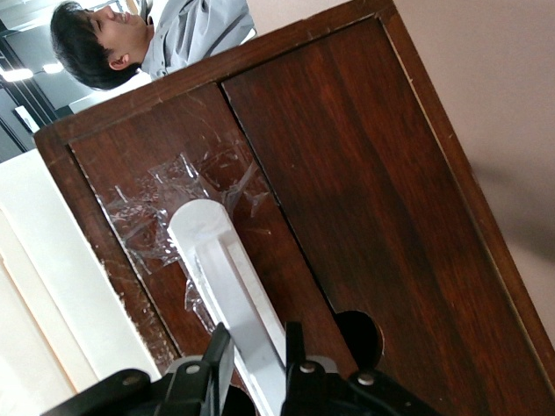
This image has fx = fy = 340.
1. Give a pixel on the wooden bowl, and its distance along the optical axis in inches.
I can't tell, because I don't see any wooden bowl.
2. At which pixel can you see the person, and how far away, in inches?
column 146, row 38, 41.8 in
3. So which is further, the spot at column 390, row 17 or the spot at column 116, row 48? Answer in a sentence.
The spot at column 116, row 48 is deeper.
